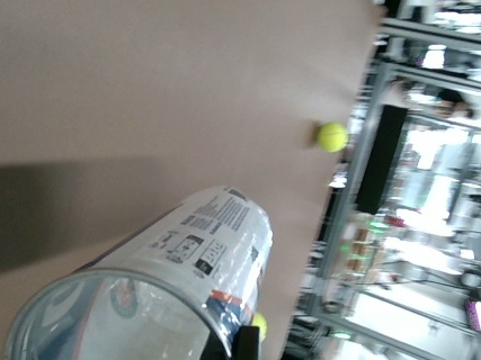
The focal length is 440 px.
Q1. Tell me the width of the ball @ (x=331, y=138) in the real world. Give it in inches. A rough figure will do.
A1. 3 in

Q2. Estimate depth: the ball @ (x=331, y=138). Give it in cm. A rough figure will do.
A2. 99 cm

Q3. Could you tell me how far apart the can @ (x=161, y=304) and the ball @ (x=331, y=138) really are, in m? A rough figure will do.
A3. 0.82 m

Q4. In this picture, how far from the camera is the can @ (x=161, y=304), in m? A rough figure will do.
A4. 0.21 m

